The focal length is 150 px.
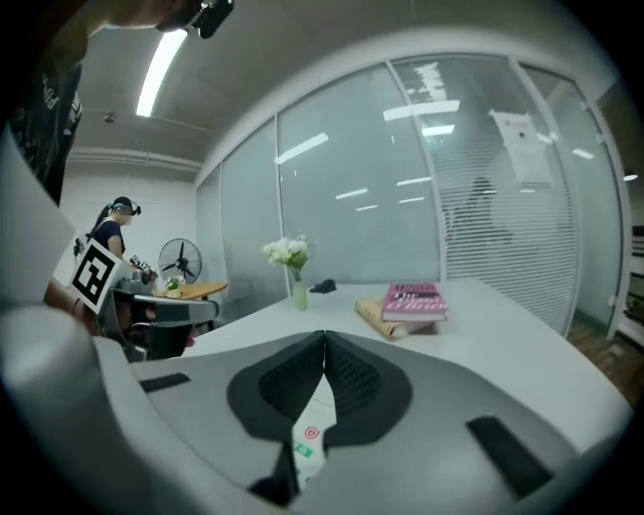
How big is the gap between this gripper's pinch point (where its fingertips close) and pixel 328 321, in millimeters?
425

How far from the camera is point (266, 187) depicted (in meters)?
1.308

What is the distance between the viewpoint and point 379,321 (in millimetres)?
377

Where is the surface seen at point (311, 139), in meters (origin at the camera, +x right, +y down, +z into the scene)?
(-0.103, -0.936, 1.018)

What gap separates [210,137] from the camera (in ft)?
6.559

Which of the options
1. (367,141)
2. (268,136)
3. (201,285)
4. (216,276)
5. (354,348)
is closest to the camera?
(354,348)

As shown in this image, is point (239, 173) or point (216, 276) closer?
point (239, 173)

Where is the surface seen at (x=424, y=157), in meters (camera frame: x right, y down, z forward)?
(0.567, -0.574, 0.681)

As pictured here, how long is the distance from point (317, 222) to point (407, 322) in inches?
34.68

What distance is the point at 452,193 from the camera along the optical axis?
2.110ft

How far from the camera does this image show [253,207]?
1.426 metres

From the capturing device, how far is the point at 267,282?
1.417m

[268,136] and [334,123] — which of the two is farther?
[268,136]

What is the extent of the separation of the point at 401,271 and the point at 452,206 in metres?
0.459

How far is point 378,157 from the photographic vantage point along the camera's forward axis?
80.7 cm

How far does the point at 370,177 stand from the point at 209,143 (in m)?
3.145

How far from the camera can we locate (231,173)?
1.619 meters

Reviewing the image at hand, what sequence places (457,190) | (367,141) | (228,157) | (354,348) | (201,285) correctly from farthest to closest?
1. (228,157)
2. (201,285)
3. (367,141)
4. (457,190)
5. (354,348)

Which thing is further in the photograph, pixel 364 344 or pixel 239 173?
pixel 239 173

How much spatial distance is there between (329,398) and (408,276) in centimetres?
78.7

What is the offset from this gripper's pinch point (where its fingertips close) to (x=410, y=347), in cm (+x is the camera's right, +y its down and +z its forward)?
(20.6, 15.5, 19.0)

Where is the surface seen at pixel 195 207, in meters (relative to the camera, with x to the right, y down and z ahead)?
(-2.526, -0.988, 2.379)

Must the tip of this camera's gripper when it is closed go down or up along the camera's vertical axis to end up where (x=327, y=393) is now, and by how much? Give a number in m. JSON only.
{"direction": "down", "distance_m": 0.181}

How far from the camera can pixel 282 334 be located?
0.434 m

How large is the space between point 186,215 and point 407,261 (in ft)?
11.388

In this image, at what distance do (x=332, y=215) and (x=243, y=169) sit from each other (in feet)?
4.364

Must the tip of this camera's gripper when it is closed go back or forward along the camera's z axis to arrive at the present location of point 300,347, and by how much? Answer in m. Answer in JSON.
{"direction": "back", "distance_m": 0.024}
